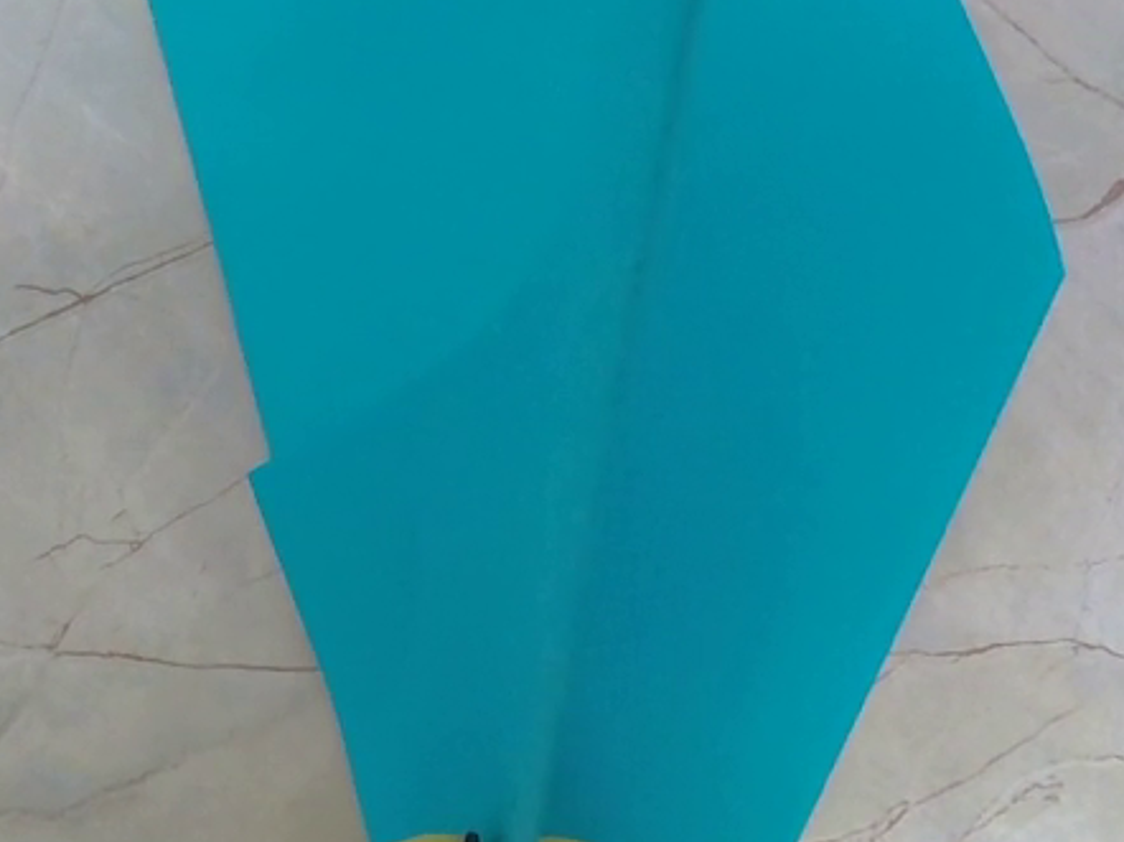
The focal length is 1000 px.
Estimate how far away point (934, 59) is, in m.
0.123
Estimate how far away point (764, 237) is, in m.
0.117
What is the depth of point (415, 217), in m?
0.116
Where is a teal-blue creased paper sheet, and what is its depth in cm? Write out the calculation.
Pixel: (637, 248)
Edges: (270, 437), (1057, 261)
Span in pixels = sqrt((1057 - 270)^2 + (437 - 261)^2) = 806 px
Real span: about 9.7 cm
Distance = focal length * real span / span in pixels = 1000 * 9.7 / 806 = 12.0 cm
